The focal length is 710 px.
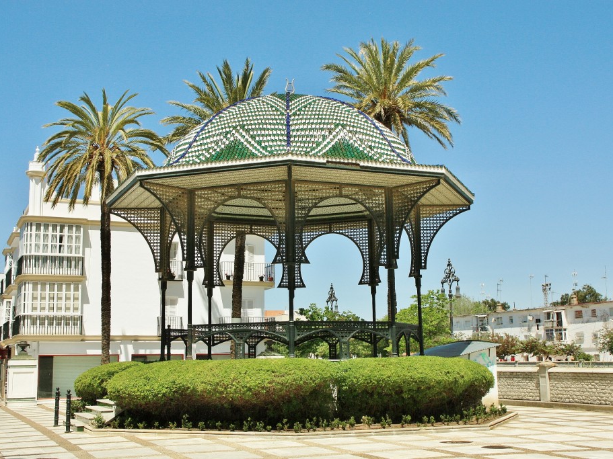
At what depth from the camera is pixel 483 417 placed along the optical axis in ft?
61.1

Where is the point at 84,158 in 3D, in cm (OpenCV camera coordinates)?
(-959, -305, 3040)

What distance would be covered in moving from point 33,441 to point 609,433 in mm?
13694

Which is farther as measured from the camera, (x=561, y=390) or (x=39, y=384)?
(x=39, y=384)

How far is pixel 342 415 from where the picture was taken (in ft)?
56.6

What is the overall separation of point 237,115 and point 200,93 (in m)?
11.5

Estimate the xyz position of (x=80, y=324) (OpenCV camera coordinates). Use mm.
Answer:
(-13315, 5586, 41438)

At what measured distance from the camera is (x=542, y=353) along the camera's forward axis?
55694mm

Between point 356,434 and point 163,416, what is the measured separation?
4806mm

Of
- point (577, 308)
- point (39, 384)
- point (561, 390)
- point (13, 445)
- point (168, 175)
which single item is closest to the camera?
point (13, 445)

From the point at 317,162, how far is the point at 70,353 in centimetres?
2831

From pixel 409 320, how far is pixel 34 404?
77.8ft

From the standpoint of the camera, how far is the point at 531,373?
27701 millimetres

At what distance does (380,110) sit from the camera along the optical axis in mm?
30524

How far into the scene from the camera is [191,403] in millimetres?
16563

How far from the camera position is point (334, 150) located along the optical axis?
65.8 feet

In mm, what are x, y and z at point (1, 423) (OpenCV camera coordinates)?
(-9751, 6199, 22479)

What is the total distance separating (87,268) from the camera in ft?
139

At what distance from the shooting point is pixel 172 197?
20.9 meters

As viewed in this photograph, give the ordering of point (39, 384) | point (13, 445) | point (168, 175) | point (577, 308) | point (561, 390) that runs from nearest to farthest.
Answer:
1. point (13, 445)
2. point (168, 175)
3. point (561, 390)
4. point (39, 384)
5. point (577, 308)

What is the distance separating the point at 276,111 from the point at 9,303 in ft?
114

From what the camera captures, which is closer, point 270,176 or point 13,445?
point 13,445
